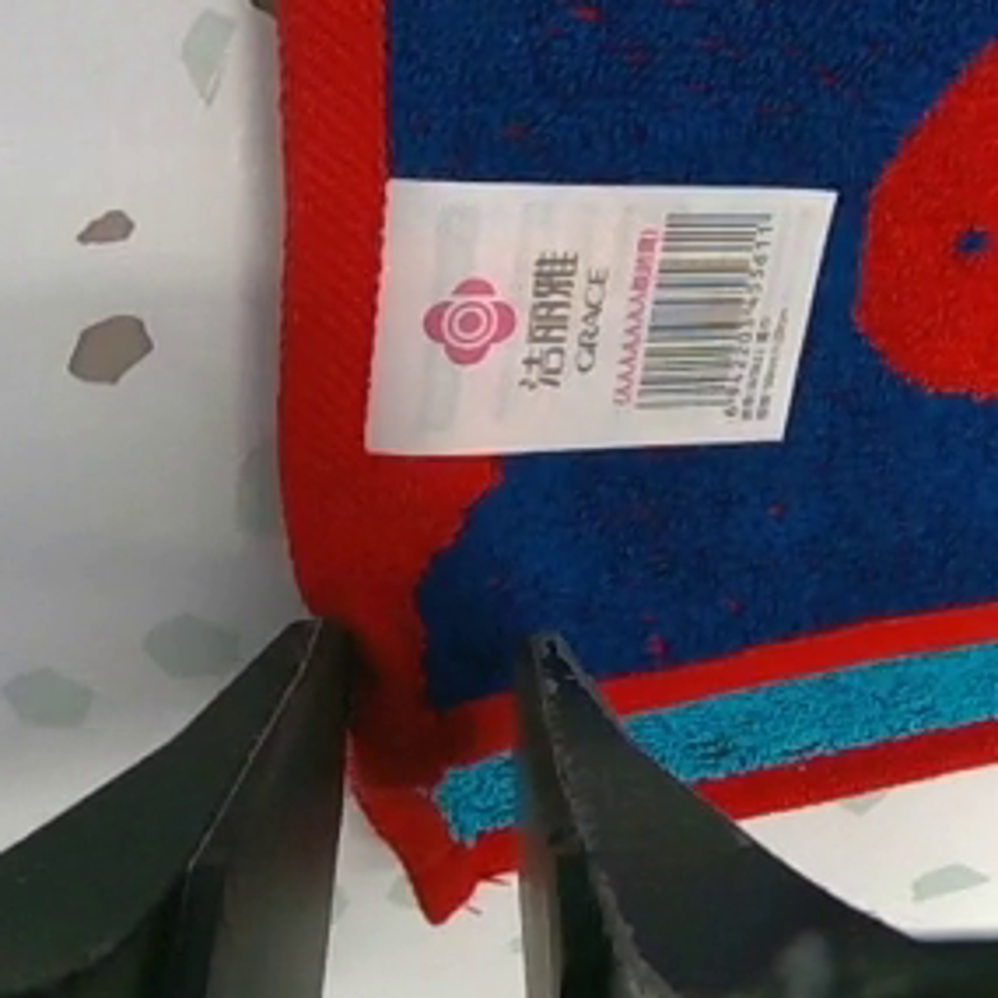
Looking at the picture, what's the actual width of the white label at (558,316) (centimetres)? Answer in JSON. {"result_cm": 3.0}
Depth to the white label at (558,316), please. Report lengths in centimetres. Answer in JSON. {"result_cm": 14.6}
